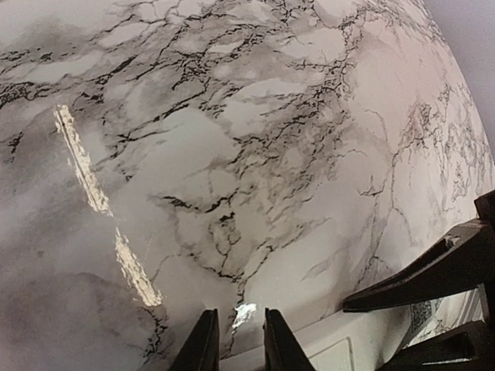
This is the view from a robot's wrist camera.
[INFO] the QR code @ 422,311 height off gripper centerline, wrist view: down 4 centimetres
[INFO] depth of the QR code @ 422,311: 13 centimetres
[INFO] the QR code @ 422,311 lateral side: right
